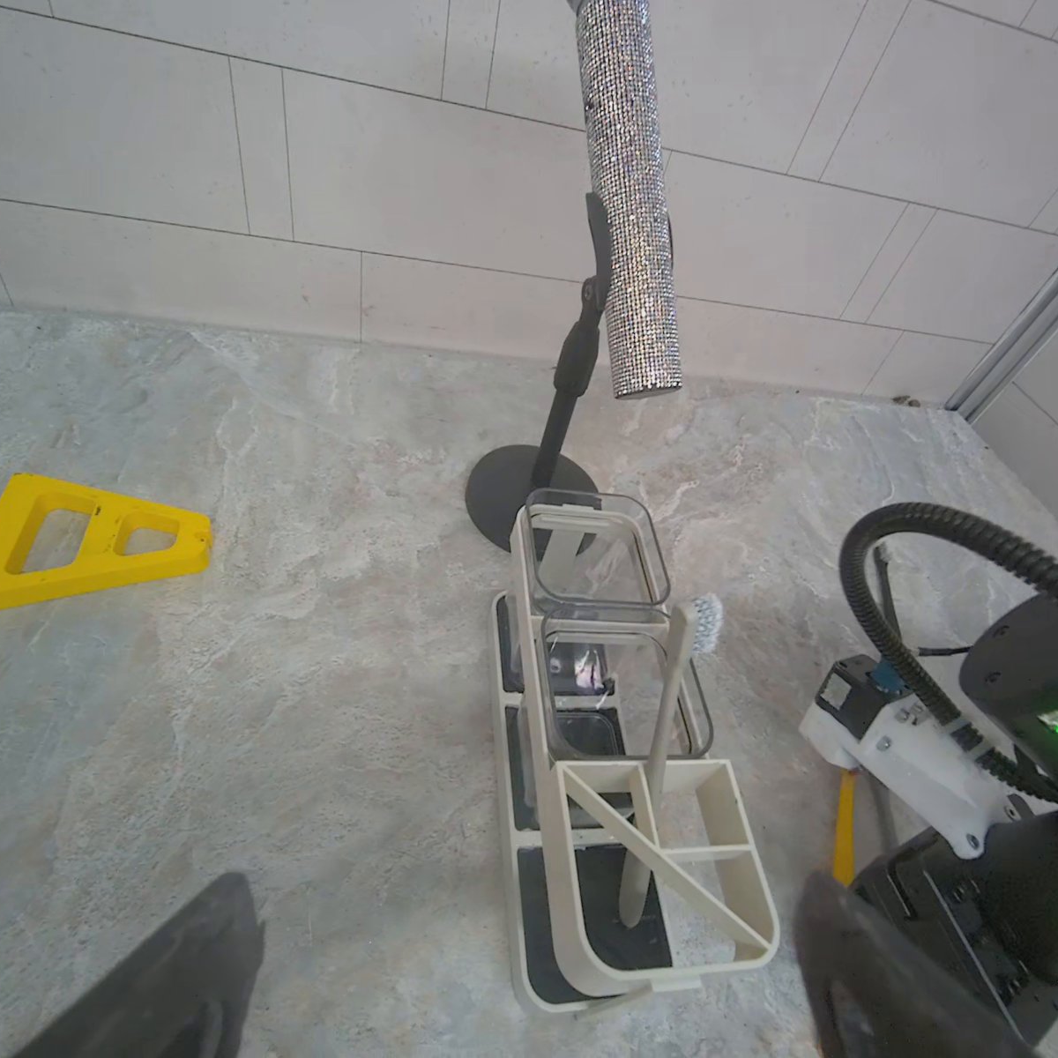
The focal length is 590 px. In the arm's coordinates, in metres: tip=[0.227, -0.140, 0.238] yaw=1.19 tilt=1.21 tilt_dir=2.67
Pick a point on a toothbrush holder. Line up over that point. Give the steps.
Toothbrush holder: pixel (759, 880)
Going straight down, the gripper lands at: (411, 1040)
Offset right in the picture ≈ 0.119 m
Offset up in the picture ≈ 0.038 m
Picture right, in the arm's axes = (cos(yaw), sin(yaw)) = (cos(1.19), sin(1.19)) = (0.372, 0.928)
Picture up, in the arm's axes = (-sin(yaw), cos(yaw)) = (-0.928, 0.372)
Move = offset right × picture right + offset up × picture up = 0.119 × (0.372, 0.928) + 0.038 × (-0.928, 0.372) = (0.009, 0.125) m
Target = tip + move = (0.227, -0.140) + (0.009, 0.125) = (0.236, -0.015) m
Distance to move = √(0.009² + 0.125²) = 0.125 m
Lined up before moving (within 0.02 m)? 0.125 ≥ 0.02, so no
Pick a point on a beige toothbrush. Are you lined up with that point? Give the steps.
Beige toothbrush: pixel (662, 733)
Going straight down, the gripper lands at: (411, 1040)
Offset right in the picture ≈ 0.081 m
Offset up in the picture ≈ 0.084 m
Picture right, in the arm's axes = (cos(yaw), sin(yaw)) = (cos(1.19), sin(1.19)) = (0.372, 0.928)
Picture up, in the arm's axes = (-sin(yaw), cos(yaw)) = (-0.928, 0.372)
Move = offset right × picture right + offset up × picture up = 0.081 × (0.372, 0.928) + 0.084 × (-0.928, 0.372) = (-0.048, 0.106) m
Target = tip + move = (0.227, -0.140) + (-0.048, 0.106) = (0.179, -0.034) m
Distance to move = √((-0.048)² + 0.106²) = 0.116 m
Lined up (within 0.02 m)? 0.116 ≥ 0.02, so no
